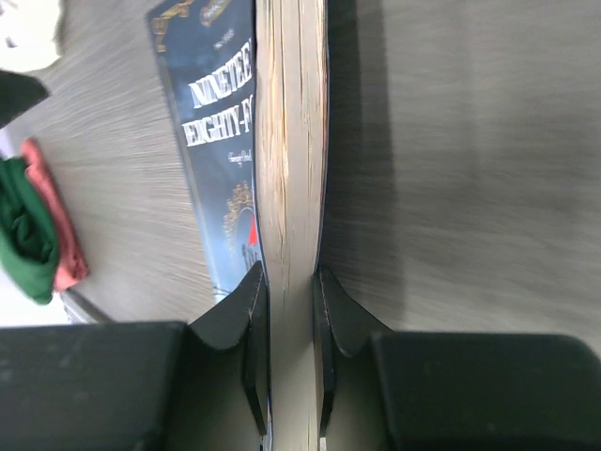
Q: Camera-to-point 543,241 range?
A: 4.7 inches, roughly.
Q: Which is nearer to us in this shot, point 222,146 or point 358,50?
A: point 358,50
Q: What's the distance from my viewpoint to point 173,318?
A: 14.6 inches from the camera.
Q: What's the depth of point 304,292 in this frame?
A: 4.7 inches.
